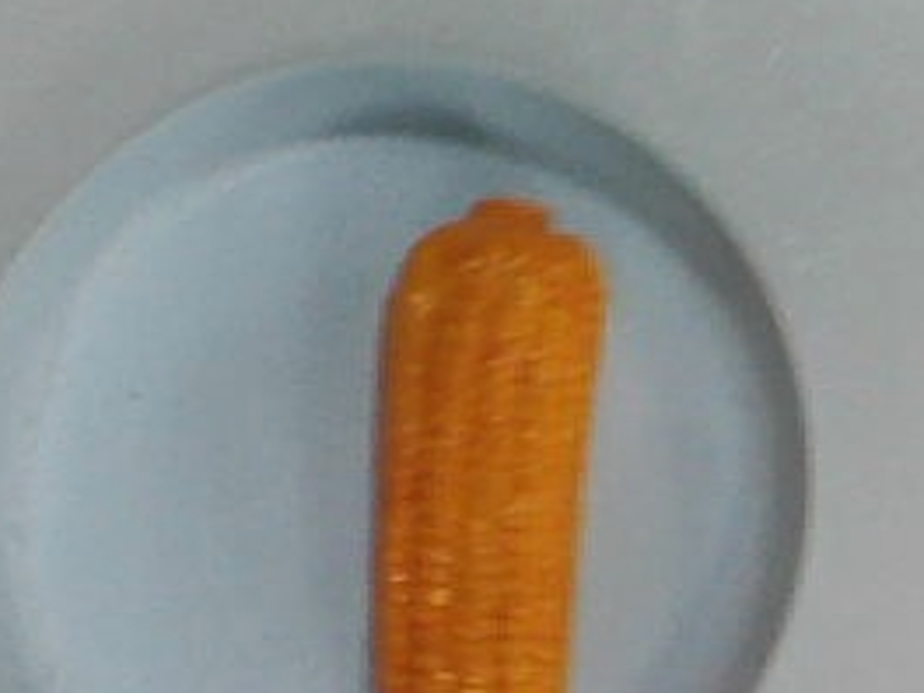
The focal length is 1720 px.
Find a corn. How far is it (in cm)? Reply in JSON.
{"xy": [495, 299], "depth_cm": 33.4}
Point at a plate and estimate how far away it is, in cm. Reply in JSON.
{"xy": [159, 418], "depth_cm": 38.5}
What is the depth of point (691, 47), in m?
0.397
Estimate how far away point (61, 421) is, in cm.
38.4
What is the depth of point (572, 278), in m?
0.341
